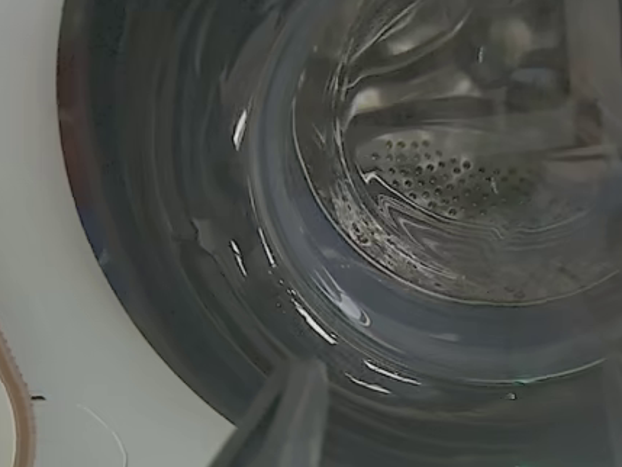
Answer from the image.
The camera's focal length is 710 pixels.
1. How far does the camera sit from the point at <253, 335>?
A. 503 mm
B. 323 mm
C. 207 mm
A.
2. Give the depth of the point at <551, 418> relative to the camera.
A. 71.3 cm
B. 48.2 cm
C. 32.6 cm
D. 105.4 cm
B.
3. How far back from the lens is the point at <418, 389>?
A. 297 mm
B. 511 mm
B.
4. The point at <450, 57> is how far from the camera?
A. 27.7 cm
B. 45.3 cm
B.
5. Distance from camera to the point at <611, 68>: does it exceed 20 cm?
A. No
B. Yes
B.
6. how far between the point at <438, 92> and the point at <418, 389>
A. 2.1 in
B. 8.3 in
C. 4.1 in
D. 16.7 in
B.
